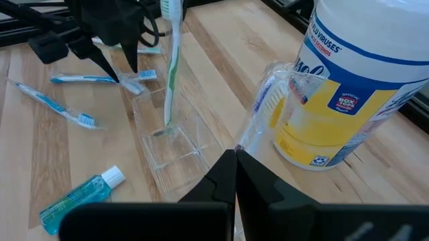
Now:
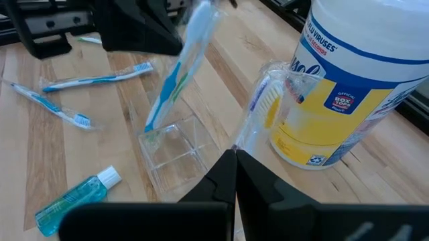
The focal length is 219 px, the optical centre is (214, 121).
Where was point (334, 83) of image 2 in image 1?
[338, 84]
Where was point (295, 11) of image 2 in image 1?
[298, 12]
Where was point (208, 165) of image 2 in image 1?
[210, 165]
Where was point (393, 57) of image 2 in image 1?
[398, 58]
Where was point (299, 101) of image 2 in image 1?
[303, 102]
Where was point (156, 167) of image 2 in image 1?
[159, 167]
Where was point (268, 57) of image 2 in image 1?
[271, 58]
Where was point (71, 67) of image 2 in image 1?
[75, 68]
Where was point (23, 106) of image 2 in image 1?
[28, 106]
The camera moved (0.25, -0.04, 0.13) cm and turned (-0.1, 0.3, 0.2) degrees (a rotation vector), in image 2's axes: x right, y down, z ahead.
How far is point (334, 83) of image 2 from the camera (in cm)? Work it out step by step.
Same point in image 1: (338, 84)
Lens distortion: small
With the camera's turn undone = (338, 84) rotated by (0.1, -0.3, -0.2) degrees = (336, 83)
Shift in x = 336 - 334 = 2 px, too small to triangulate
Estimated depth ≈ 17.5 cm
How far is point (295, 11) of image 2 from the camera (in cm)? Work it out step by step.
Same point in image 1: (298, 12)
Lens distortion: small
With the camera's turn undone = (298, 12) rotated by (0.1, -0.3, -0.2) degrees = (296, 11)
Shift in x = 296 - 295 = 1 px, too small to triangulate
Estimated depth ≈ 50.7 cm
